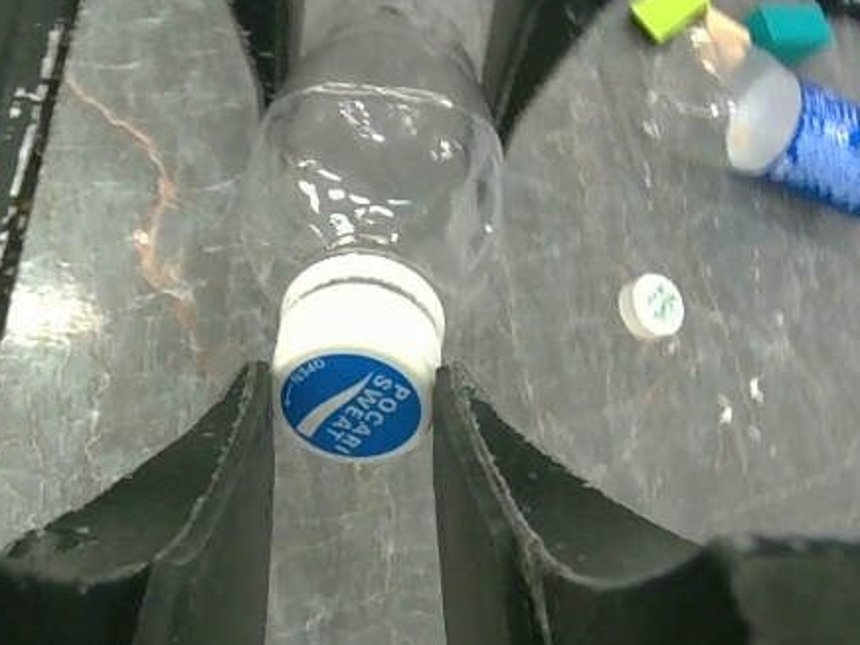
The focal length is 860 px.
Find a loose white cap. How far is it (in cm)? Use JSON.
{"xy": [653, 307], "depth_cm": 40.8}
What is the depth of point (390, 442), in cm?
14.7
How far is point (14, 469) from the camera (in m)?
0.300
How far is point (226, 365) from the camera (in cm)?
33.9
